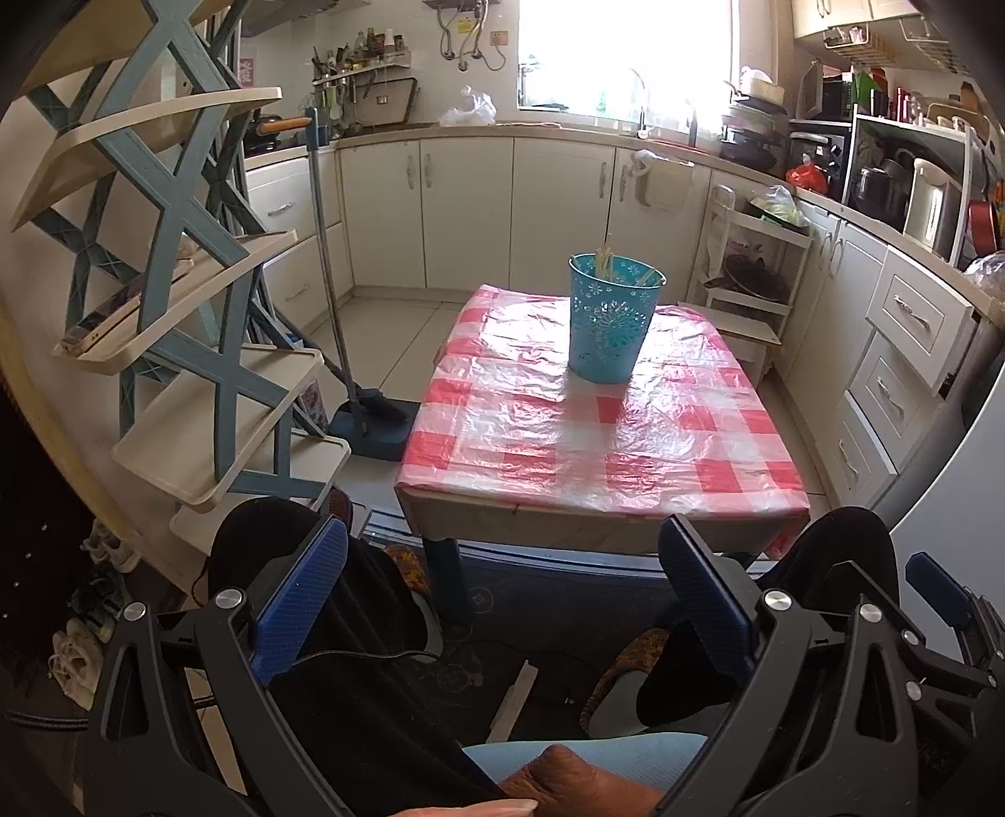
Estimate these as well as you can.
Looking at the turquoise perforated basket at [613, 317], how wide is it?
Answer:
about 11.5 centimetres
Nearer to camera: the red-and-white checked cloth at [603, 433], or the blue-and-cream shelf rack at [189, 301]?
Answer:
the blue-and-cream shelf rack
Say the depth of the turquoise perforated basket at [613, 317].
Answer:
about 47.5 centimetres
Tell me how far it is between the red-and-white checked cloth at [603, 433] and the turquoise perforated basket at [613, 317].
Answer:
about 15.0 centimetres
